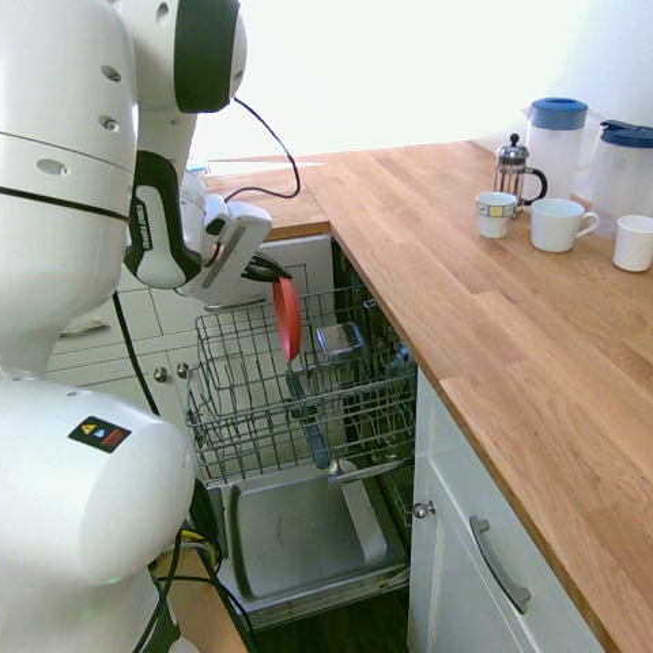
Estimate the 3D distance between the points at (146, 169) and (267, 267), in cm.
41.4
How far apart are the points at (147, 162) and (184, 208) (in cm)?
17.2
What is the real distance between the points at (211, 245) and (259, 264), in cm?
11.7
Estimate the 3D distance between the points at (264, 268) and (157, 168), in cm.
40.9
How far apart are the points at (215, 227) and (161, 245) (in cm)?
18.5
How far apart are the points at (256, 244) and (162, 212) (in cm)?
30.1
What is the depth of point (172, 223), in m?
0.645
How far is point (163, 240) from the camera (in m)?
0.668
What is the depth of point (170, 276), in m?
0.725
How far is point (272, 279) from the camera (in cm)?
100.7
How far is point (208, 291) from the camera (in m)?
0.955
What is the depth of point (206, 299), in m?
0.965
